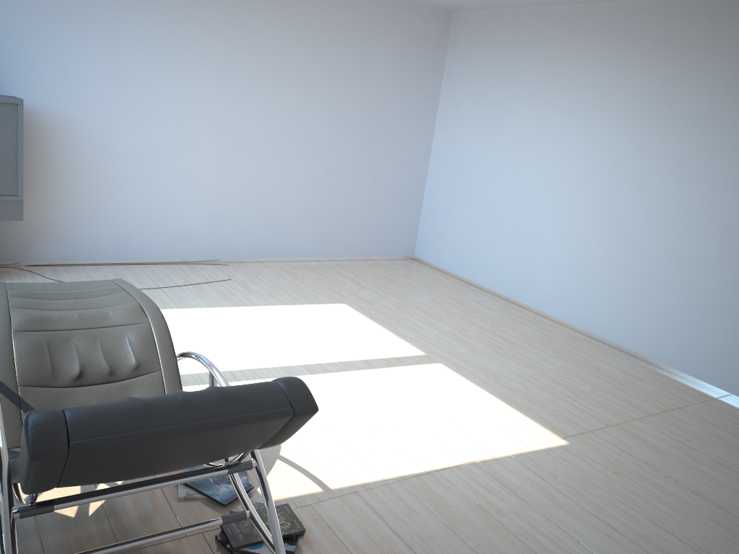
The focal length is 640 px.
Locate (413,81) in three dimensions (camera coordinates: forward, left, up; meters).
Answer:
(7.30, -0.51, 2.23)

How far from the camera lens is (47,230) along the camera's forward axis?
222 inches

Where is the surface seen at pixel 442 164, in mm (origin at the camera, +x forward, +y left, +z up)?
(7565, -857, 1335)

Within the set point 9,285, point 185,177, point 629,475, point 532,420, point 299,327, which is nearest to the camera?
point 9,285

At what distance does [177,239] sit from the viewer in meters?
6.31

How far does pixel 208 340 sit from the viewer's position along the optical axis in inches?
180

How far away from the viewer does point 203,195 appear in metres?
6.32

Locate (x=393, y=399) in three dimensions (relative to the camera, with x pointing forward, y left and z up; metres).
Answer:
(4.05, -0.15, -0.78)

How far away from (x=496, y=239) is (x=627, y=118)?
6.11 feet

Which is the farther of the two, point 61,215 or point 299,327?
point 61,215

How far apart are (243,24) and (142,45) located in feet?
3.21

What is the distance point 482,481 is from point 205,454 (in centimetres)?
188

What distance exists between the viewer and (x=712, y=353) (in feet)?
16.4

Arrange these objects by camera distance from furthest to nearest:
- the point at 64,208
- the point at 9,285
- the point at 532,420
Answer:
the point at 64,208, the point at 532,420, the point at 9,285

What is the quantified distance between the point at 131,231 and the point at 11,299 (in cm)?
330

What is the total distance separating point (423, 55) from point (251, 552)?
608cm

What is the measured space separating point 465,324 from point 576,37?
2.86m

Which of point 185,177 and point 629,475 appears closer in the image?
point 629,475

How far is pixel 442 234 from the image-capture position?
7602 millimetres

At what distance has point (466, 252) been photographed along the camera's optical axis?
23.8 ft

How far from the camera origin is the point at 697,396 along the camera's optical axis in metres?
4.85

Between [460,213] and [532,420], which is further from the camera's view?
[460,213]

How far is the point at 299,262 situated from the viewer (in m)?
7.08
